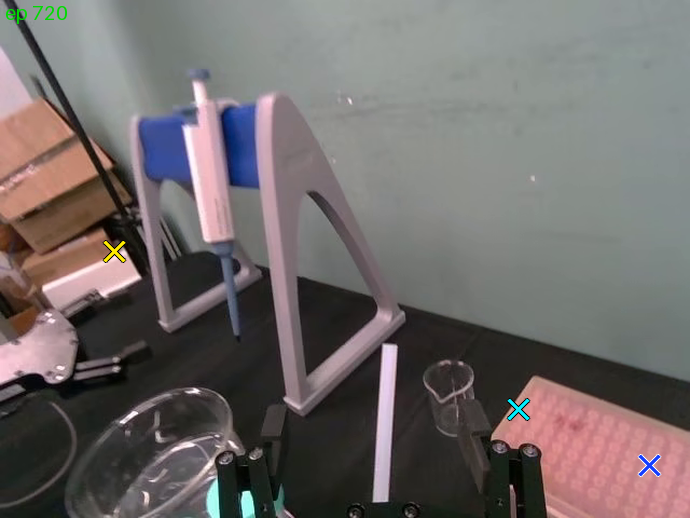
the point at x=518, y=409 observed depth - 290 mm
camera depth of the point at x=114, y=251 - 1624 mm
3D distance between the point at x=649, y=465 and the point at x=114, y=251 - 1759 mm
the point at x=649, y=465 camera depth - 239 mm
